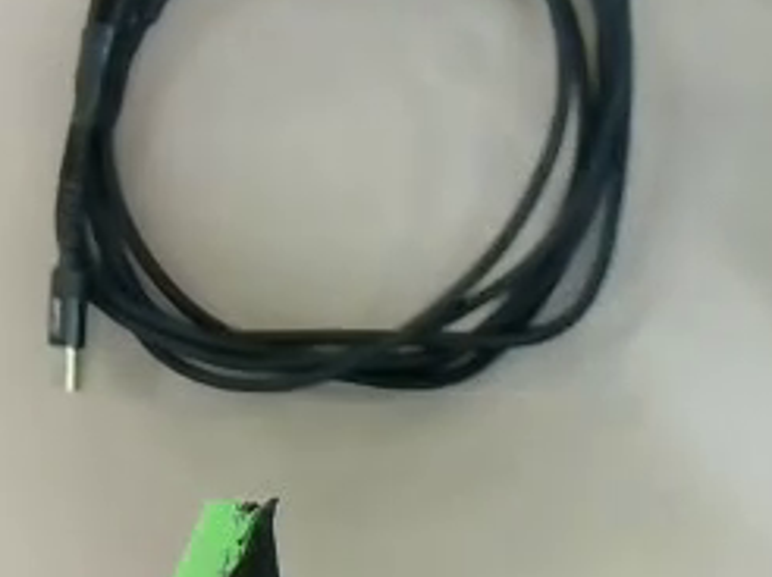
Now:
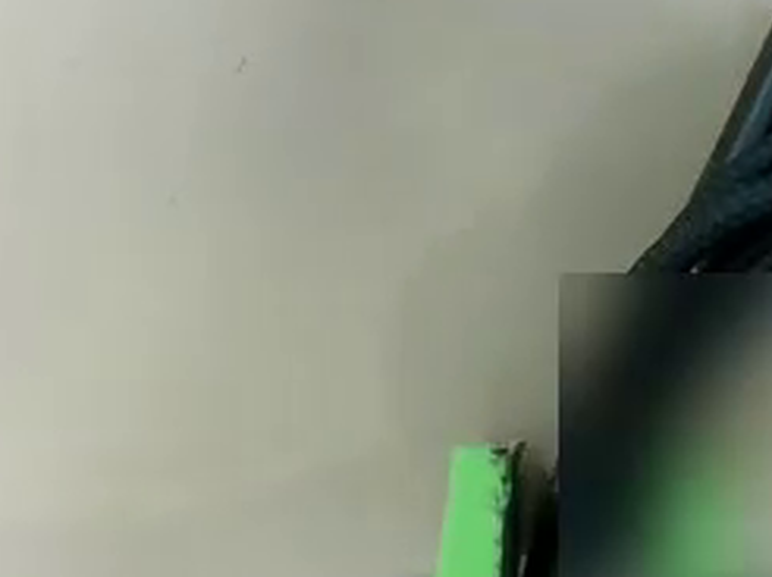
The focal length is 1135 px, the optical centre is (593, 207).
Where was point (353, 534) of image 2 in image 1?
[47, 110]
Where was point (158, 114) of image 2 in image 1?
out of view
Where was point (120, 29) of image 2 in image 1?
out of view
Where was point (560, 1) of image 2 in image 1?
out of view
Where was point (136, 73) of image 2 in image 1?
out of view
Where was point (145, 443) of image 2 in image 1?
out of view
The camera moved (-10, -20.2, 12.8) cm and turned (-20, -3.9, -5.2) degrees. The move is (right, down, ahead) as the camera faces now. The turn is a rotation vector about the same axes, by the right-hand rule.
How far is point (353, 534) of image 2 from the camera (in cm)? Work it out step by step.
Same point in image 1: (47, 110)
Lens distortion: too large to triangulate
Estimated depth ≈ 16.7 cm
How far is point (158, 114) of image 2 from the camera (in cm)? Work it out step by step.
Same point in image 1: out of view, so can't triangulate
Estimated depth ≈ 15.5 cm
